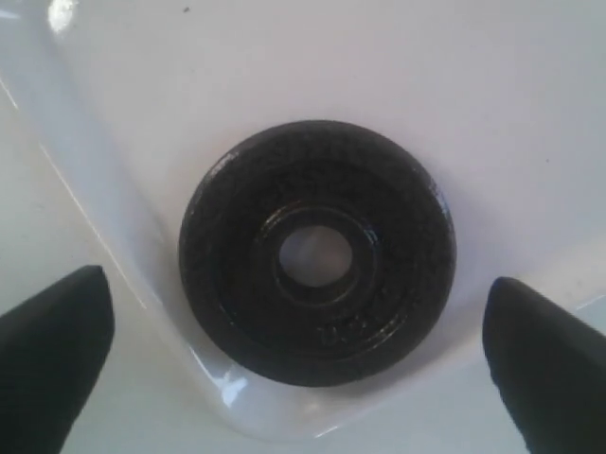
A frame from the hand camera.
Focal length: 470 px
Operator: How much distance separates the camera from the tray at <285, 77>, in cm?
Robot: About 17 centimetres.
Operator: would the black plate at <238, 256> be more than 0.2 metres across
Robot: No
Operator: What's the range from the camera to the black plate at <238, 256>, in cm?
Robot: 16 centimetres from the camera.
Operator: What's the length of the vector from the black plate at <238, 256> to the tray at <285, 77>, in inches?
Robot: Straight line: 3 inches.
